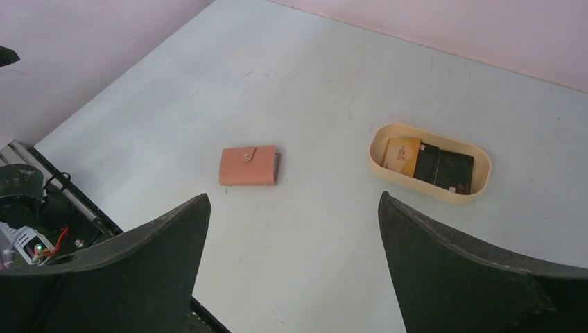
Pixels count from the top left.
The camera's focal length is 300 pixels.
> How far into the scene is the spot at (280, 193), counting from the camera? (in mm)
Somewhere near 543 millimetres.
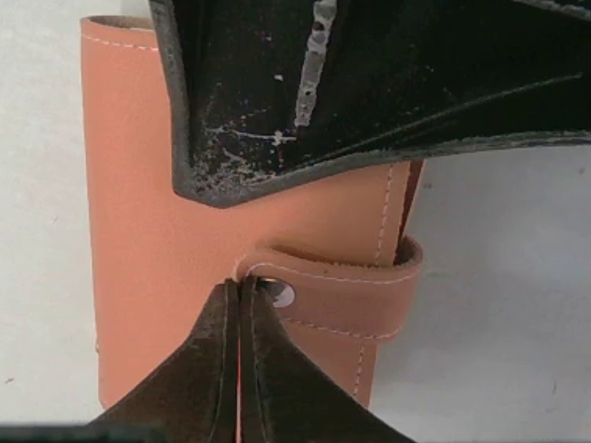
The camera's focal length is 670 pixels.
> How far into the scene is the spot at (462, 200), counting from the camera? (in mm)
Somewhere near 183 millimetres.
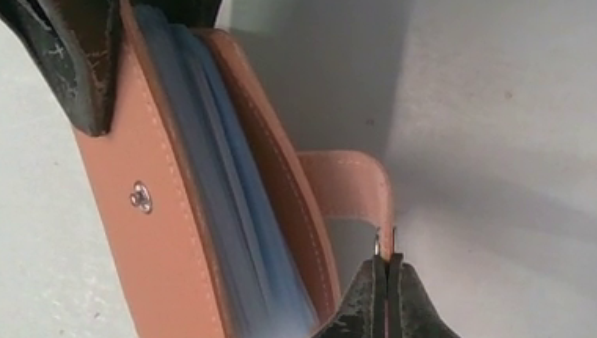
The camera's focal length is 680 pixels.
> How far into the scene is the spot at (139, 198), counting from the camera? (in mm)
Somewhere near 181 millimetres.
